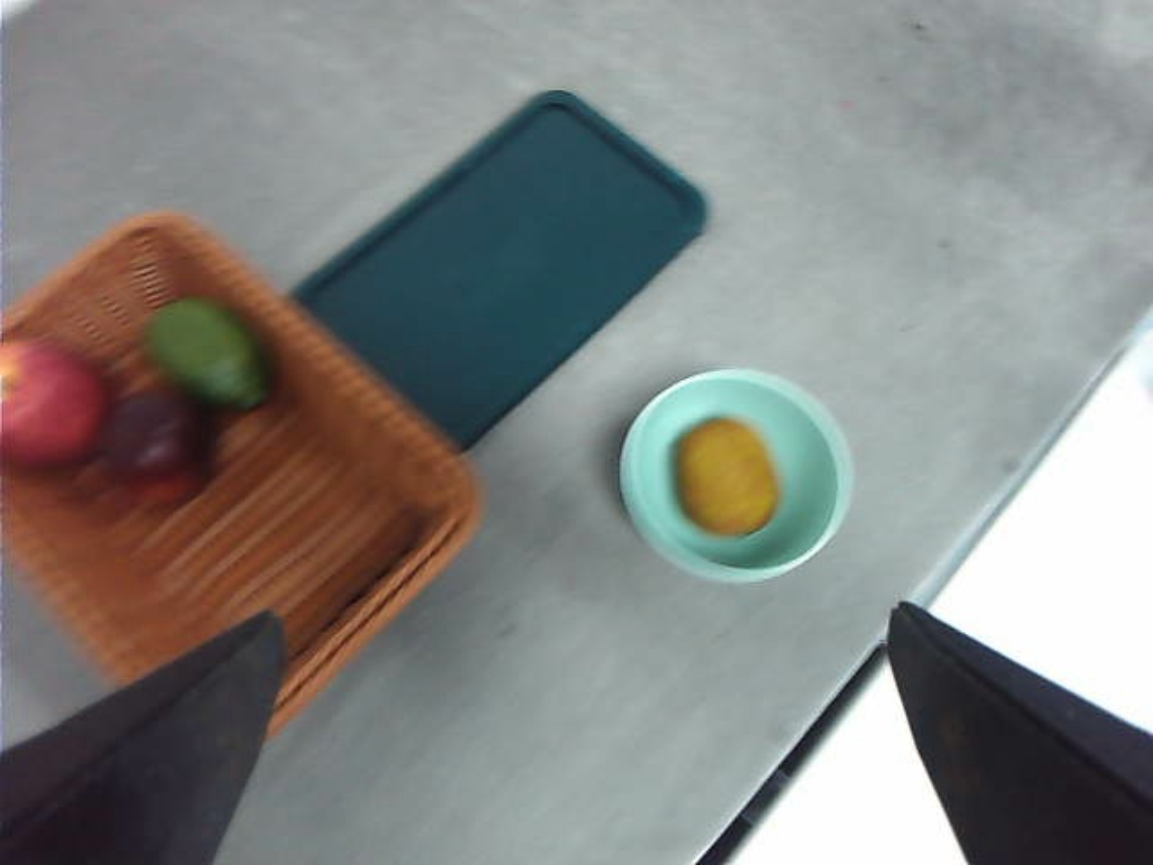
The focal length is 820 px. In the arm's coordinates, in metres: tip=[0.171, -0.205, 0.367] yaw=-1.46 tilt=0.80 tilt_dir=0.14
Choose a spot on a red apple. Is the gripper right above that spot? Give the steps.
Red apple: at (54, 395)
Spot straight below the gripper: (615, 766)
Error right in the image ≈ -0.301 m
Error up in the image ≈ 0.183 m
Image right, in the arm's axes = (cos(yaw), sin(yaw)) = (cos(-1.46), sin(-1.46)) = (0.111, -0.994)
Image up, in the arm's axes = (-sin(yaw), cos(yaw)) = (0.994, 0.111)
Move = error right · image right + error up · image up = -0.301 · (0.111, -0.994) + 0.183 · (0.994, 0.111) = (0.148, 0.320) m
Target = tip + move = (0.171, -0.205) + (0.148, 0.320) = (0.319, 0.115) m
Distance to move = √(0.148² + 0.320²) = 0.353 m
Lined up (within 0.02 m)? 0.353 ≥ 0.02, so no
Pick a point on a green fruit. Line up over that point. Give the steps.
Green fruit: at (199, 341)
Spot straight below the gripper: (615, 766)
Error right in the image ≈ -0.232 m
Error up in the image ≈ 0.221 m
Image right, in the arm's axes = (cos(yaw), sin(yaw)) = (cos(-1.46), sin(-1.46)) = (0.111, -0.994)
Image up, in the arm's axes = (-sin(yaw), cos(yaw)) = (0.994, 0.111)
Move = error right · image right + error up · image up = -0.232 · (0.111, -0.994) + 0.221 · (0.994, 0.111) = (0.194, 0.255) m
Target = tip + move = (0.171, -0.205) + (0.194, 0.255) = (0.365, 0.050) m
Distance to move = √(0.194² + 0.255²) = 0.320 m
Lined up before the move (within 0.02 m)? 0.320 ≥ 0.02, so no
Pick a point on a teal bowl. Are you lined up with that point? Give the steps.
Teal bowl: at (802, 437)
Spot straight below the gripper: (615, 766)
Error right in the image ≈ 0.112 m
Error up in the image ≈ 0.176 m
Image right, in the arm's axes = (cos(yaw), sin(yaw)) = (cos(-1.46), sin(-1.46)) = (0.111, -0.994)
Image up, in the arm's axes = (-sin(yaw), cos(yaw)) = (0.994, 0.111)
Move = error right · image right + error up · image up = 0.112 · (0.111, -0.994) + 0.176 · (0.994, 0.111) = (0.187, -0.092) m
Target = tip + move = (0.171, -0.205) + (0.187, -0.092) = (0.358, -0.297) m
Distance to move = √(0.187² + (-0.092)²) = 0.208 m
Lined up (within 0.02 m)? 0.208 ≥ 0.02, so no
